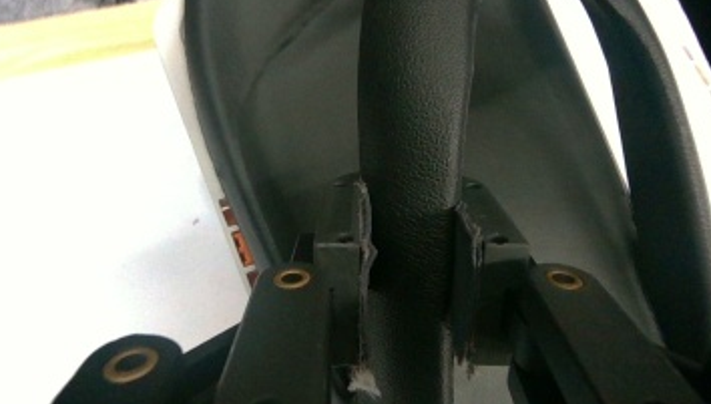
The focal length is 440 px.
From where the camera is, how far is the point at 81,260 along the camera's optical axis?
287 millimetres

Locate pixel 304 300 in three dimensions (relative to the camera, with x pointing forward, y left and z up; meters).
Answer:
(0.068, 0.008, -0.015)

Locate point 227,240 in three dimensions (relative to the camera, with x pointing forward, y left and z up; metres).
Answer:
(0.308, 0.090, -0.027)

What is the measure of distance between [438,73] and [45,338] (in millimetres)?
300

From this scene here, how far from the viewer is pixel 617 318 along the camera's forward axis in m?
0.063

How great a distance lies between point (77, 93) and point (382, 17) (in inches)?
11.85

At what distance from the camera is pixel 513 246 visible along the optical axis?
0.078m

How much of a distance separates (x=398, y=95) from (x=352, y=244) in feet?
0.116

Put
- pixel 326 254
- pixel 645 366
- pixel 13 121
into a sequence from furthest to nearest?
pixel 13 121 > pixel 326 254 > pixel 645 366

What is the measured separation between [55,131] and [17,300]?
0.114 meters

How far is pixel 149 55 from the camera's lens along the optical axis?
1.076 feet

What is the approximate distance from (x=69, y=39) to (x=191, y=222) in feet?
0.575

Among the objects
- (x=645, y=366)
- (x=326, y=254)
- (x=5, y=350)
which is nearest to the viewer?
(x=645, y=366)

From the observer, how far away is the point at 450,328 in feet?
0.308

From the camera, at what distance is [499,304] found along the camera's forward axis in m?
0.080

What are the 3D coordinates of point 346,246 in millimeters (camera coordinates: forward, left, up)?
(78, 2, -8)

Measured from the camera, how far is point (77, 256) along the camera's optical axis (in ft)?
0.942

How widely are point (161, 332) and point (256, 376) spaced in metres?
0.268

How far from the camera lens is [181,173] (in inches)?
12.33

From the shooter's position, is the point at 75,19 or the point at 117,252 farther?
the point at 75,19

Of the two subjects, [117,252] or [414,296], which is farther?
[117,252]

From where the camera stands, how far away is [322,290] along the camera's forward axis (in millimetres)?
71

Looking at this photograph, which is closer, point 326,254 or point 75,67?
point 326,254
